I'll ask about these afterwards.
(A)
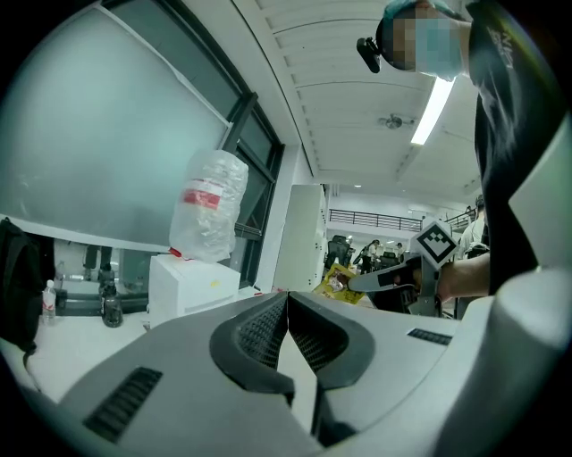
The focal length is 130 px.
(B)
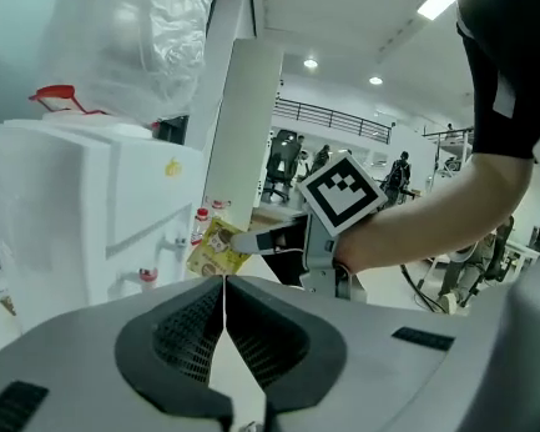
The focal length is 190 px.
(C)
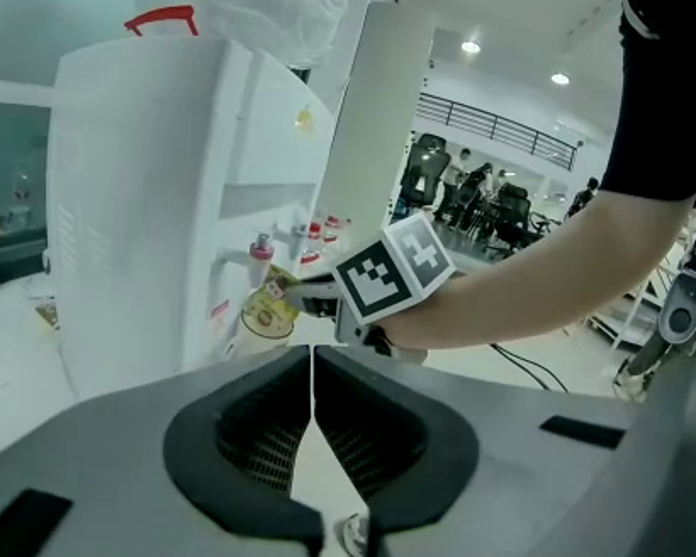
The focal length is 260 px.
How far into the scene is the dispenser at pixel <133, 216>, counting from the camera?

15 centimeters

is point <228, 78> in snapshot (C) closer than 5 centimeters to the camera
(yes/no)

no

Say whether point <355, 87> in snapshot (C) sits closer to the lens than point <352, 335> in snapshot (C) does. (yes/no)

no

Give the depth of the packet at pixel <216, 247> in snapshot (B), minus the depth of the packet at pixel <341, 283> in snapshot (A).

5 centimeters

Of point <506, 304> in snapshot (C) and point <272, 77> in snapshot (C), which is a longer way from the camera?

point <506, 304> in snapshot (C)

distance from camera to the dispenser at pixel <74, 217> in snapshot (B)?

10 centimeters

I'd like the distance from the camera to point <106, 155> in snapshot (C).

13 centimeters

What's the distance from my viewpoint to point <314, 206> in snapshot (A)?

174 centimeters

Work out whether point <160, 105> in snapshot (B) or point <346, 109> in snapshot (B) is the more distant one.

point <346, 109> in snapshot (B)

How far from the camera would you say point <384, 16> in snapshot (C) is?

107 centimeters

